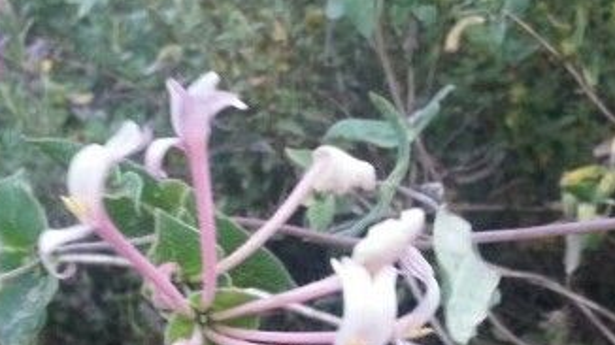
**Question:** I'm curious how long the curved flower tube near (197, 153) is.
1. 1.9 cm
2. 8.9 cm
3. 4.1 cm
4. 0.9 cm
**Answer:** 3. 4.1 cm

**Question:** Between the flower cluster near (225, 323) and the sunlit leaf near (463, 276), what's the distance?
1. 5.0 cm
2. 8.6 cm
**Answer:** 1. 5.0 cm

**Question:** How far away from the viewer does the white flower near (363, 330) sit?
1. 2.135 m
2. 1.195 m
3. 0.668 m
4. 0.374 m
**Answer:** 4. 0.374 m

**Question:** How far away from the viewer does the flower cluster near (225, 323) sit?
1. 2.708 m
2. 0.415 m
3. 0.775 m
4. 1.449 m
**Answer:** 2. 0.415 m

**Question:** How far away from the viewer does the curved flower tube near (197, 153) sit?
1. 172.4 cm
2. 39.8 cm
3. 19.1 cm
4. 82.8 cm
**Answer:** 2. 39.8 cm

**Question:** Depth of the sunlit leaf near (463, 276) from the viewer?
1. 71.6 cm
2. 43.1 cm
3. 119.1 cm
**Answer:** 2. 43.1 cm

